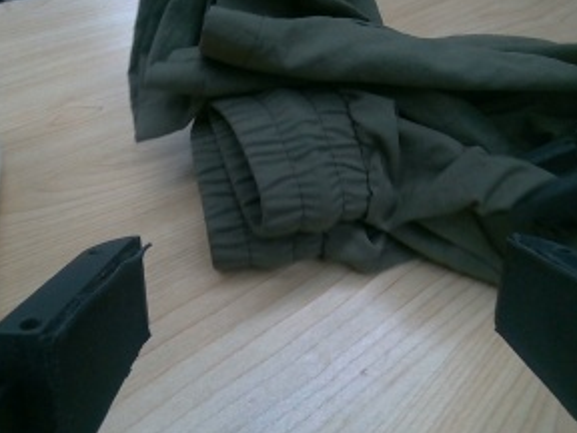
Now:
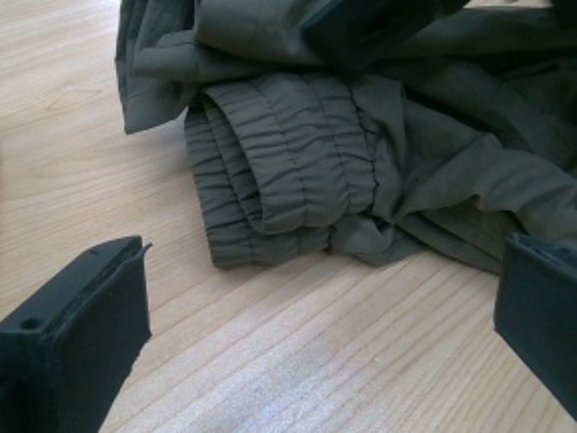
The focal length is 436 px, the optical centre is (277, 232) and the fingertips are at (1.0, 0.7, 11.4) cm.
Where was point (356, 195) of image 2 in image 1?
[351, 202]
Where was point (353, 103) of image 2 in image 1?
[350, 117]
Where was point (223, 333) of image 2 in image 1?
[220, 345]
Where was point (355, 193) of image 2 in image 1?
[350, 201]
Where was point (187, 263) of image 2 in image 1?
[185, 277]
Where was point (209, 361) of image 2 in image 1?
[205, 372]
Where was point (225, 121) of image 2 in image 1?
[229, 132]
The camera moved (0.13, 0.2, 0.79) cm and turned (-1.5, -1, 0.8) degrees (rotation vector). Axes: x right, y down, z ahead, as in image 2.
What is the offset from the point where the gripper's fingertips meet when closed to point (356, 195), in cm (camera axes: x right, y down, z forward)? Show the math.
In image 1: (351, 202)
Lens distortion: small
Corrected for the turn = (351, 202) rotated by (1.5, 1, -0.8) degrees = (359, 189)
Shift in y = 189 - 195 = -6 px, too small to triangulate
Estimated depth ≈ 16.8 cm
Right of the camera = (x - centre x) * depth / focal length = (356 - 277) * 16.8 / 436 = 3.0 cm
Down from the camera = (y - centre y) * depth / focal length = (195 - 232) * 16.8 / 436 = -1.4 cm
From the fingertips = (right, down, depth) - fingertips = (3.0, -1.4, 16.8) - (1.0, 0.7, 11.4) = (2.0, -2.1, 5.4) cm
Between the fingers? no
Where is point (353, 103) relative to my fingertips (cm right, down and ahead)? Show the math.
In image 1: (350, 117)
Lens distortion: small
Corrected for the turn = (350, 117) rotated by (1.5, 1, -0.8) degrees = (357, 103)
Shift in x = 357 - 353 = 4 px, too small to triangulate
Estimated depth ≈ 16.8 cm
Right of the camera = (x - centre x) * depth / focal length = (353 - 277) * 16.8 / 436 = 2.9 cm
Down from the camera = (y - centre y) * depth / focal length = (103 - 232) * 16.8 / 436 = -5.0 cm
From the fingertips = (right, down, depth) - fingertips = (2.9, -5.0, 16.8) - (1.0, 0.7, 11.4) = (1.9, -5.7, 5.4) cm
Between the fingers? no
